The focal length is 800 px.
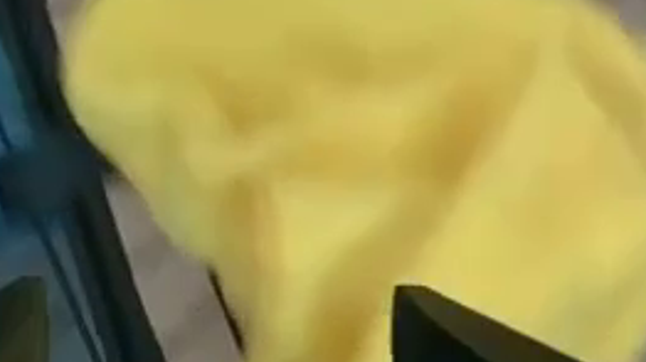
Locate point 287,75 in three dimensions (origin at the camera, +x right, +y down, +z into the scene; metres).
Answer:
(-0.010, -0.027, 0.205)

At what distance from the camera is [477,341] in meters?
0.091

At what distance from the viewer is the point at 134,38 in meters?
0.208

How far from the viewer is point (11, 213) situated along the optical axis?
0.862 feet

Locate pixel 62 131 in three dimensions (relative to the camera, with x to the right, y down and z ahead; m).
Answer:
(-0.087, -0.017, 0.257)

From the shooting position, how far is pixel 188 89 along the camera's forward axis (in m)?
0.206

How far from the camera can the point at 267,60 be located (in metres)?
0.206

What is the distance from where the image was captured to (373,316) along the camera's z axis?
19.1 centimetres

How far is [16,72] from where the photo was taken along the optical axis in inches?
10.16

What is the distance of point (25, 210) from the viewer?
26.3 cm

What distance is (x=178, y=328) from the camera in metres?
0.276

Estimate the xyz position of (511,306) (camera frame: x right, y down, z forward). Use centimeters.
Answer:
(4.2, 2.9, 19.8)
